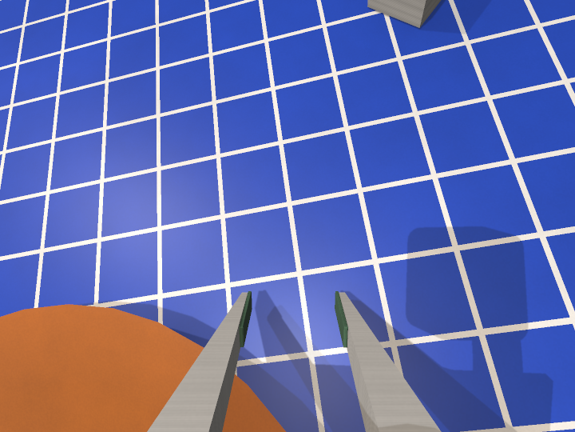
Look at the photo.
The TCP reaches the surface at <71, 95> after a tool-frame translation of 13.5 cm left, 8.5 cm up and 9.3 cm forward.
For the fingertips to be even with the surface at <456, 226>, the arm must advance 1.4 cm.
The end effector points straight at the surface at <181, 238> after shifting 5.4 cm left and 1.5 cm up.
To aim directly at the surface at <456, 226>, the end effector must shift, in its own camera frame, up.
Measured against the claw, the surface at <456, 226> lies right.
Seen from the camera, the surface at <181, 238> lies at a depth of 16.5 cm.
